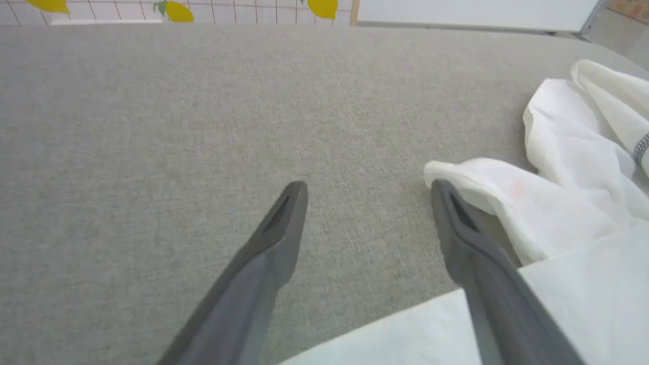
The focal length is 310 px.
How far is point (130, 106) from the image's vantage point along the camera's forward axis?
0.685ft

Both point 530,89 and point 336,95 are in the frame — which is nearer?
point 336,95

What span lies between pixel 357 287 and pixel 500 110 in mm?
197

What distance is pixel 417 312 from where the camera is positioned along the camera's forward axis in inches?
5.66

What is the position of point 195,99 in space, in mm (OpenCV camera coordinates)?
(-86, -57, 218)

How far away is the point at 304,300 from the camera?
14.3 cm

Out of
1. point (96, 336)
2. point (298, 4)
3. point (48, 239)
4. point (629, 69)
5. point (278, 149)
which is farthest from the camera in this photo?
point (298, 4)

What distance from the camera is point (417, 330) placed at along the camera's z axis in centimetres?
14.0

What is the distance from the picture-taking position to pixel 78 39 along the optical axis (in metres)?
0.26

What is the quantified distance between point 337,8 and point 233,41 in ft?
2.11

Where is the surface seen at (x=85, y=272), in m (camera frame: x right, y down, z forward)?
(-0.102, 0.039, 0.143)

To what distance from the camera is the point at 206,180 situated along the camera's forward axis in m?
0.18

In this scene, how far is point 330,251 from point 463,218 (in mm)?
81

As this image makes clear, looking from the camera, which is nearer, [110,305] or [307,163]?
[110,305]

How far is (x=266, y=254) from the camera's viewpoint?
3.28 inches

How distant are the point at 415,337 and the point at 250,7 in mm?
844

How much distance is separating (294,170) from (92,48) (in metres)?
0.20

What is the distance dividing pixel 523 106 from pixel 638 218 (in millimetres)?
122

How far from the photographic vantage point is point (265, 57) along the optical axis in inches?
10.32

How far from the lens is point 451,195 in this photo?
0.319 ft

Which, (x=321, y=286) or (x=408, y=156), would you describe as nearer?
(x=321, y=286)

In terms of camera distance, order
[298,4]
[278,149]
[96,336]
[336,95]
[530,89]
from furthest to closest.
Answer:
[298,4], [530,89], [336,95], [278,149], [96,336]

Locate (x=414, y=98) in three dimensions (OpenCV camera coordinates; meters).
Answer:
(0.072, -0.068, 0.244)
